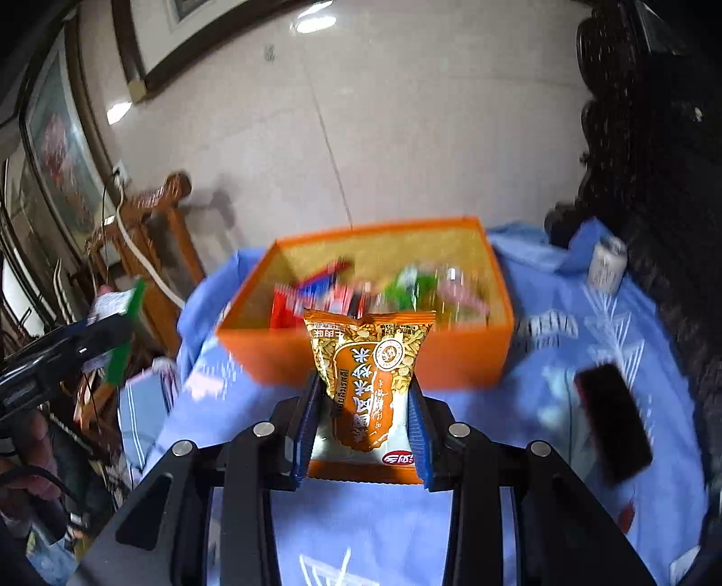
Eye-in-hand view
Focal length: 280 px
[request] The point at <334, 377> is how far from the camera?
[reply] about 4.2 inches
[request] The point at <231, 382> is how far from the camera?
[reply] about 15.8 inches
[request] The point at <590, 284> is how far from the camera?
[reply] about 13.5 inches
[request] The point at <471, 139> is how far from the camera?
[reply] about 15.2 inches
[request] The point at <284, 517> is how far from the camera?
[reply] about 9.2 inches
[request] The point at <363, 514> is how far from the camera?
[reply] about 9.0 inches
